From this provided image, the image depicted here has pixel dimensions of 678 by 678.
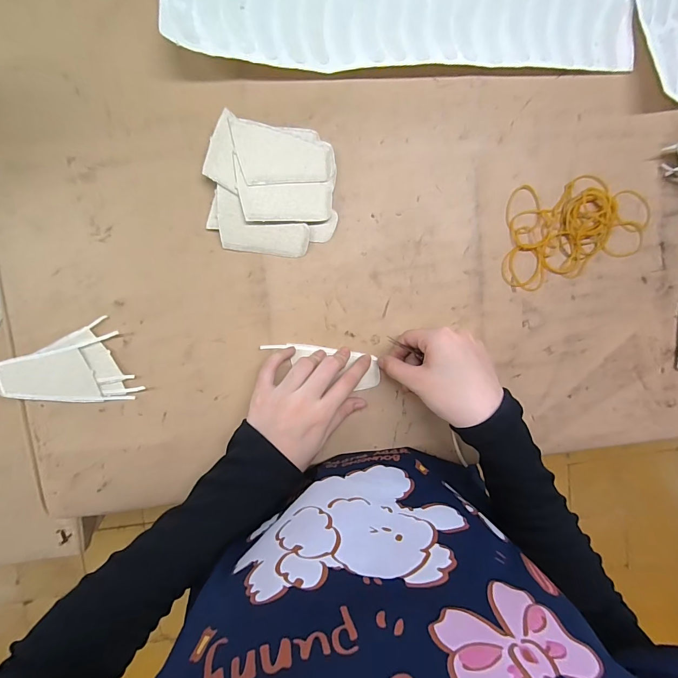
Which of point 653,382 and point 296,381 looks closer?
point 296,381

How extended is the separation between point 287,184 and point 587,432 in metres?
0.404

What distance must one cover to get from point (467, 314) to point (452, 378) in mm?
101

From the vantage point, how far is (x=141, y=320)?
35.2cm

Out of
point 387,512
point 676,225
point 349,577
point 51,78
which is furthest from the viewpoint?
point 676,225

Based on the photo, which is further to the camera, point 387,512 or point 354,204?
point 354,204

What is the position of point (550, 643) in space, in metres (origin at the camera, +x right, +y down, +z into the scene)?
(0.107, 0.154, 0.185)

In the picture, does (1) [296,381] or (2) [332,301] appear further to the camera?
(2) [332,301]

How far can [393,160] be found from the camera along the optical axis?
35.7 cm

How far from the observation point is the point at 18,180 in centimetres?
32.5

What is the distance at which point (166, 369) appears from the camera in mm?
359

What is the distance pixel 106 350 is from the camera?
1.137 feet

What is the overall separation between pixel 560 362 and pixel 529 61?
0.296 m

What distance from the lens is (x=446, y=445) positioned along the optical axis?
384 mm

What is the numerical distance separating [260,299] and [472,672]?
0.303 meters

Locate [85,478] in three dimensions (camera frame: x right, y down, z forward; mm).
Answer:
(-247, 136, 358)

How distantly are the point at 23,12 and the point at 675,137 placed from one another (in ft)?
2.045

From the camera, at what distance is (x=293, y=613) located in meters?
0.198

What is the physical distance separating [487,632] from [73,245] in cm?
42.5

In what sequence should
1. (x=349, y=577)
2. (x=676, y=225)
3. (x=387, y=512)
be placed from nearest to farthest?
1. (x=349, y=577)
2. (x=387, y=512)
3. (x=676, y=225)

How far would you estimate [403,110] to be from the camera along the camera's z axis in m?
0.352

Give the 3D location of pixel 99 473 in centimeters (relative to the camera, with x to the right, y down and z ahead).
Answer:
(-23.4, 13.2, 35.8)

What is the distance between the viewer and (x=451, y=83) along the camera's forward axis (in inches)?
13.77
